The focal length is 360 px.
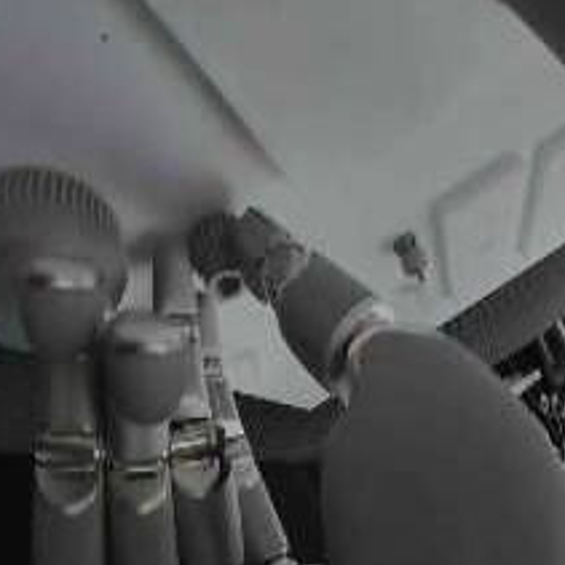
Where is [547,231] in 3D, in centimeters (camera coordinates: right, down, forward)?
(20.0, -3.9, 23.2)

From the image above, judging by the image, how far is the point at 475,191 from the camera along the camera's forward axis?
0.528ft

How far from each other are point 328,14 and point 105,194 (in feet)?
0.248

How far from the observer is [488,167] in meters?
0.159

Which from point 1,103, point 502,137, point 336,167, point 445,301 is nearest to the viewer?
point 1,103

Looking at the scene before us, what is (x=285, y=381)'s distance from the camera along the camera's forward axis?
0.277 m

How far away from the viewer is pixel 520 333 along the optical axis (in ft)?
1.672

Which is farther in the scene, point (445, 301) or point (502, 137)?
point (445, 301)

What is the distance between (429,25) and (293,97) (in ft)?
0.135

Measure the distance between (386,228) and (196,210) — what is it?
0.094m

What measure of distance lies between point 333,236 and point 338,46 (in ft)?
0.280

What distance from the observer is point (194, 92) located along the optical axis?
95mm

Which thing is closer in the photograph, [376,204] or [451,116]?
[451,116]

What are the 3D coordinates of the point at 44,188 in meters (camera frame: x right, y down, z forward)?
(-0.066, -0.023, 0.088)

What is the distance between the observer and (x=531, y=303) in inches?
15.71

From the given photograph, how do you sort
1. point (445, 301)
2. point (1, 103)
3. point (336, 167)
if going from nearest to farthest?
point (1, 103) < point (336, 167) < point (445, 301)

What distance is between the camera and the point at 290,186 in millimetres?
132

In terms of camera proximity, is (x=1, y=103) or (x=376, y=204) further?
(x=376, y=204)

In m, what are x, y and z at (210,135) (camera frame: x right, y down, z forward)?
(-0.022, -0.036, 0.106)

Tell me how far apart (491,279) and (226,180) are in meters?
0.243

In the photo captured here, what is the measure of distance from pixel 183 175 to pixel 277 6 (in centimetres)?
5.4

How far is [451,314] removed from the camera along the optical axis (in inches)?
11.92

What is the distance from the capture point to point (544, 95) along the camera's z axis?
130 millimetres
